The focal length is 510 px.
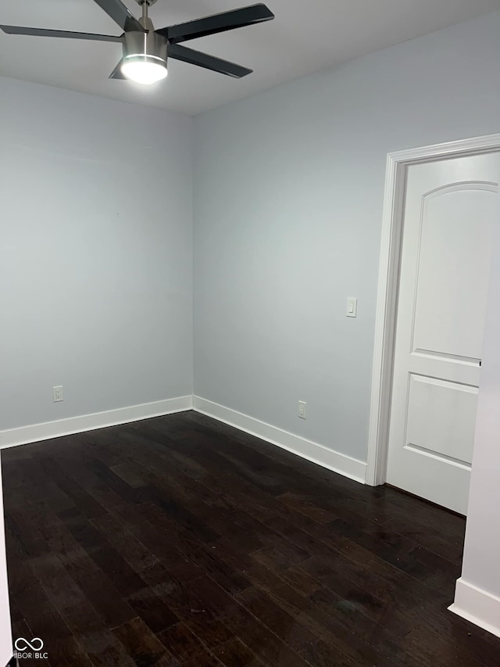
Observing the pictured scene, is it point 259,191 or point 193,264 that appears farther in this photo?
point 193,264

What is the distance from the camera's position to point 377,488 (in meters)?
3.22

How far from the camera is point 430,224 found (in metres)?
2.88

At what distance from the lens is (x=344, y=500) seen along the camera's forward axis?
3.07m

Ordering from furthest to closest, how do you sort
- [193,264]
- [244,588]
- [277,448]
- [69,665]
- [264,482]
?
[193,264], [277,448], [264,482], [244,588], [69,665]

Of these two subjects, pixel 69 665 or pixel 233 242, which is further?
pixel 233 242

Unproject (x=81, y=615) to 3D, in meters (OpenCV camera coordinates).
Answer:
(-0.68, 1.15, 2.06)

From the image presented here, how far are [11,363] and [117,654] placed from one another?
8.15 ft

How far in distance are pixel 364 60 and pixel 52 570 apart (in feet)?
10.6

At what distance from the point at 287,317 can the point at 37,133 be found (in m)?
2.26

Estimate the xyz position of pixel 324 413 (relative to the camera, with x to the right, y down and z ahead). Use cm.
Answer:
(52, 56, 355)

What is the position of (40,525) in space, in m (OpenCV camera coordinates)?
(-1.13, 1.03, 2.74)

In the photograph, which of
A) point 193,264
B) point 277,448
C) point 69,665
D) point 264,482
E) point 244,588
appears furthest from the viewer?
point 193,264

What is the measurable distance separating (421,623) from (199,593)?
927 millimetres

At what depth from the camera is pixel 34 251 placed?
3.77 m

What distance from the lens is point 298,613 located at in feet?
6.89

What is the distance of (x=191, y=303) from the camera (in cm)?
473

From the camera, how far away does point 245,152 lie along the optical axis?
3.98m

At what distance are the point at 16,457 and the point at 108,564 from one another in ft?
5.10

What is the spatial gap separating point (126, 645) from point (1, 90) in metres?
3.50

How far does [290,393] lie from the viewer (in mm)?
3807

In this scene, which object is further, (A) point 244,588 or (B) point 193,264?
(B) point 193,264

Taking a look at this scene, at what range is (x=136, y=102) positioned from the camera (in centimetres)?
405
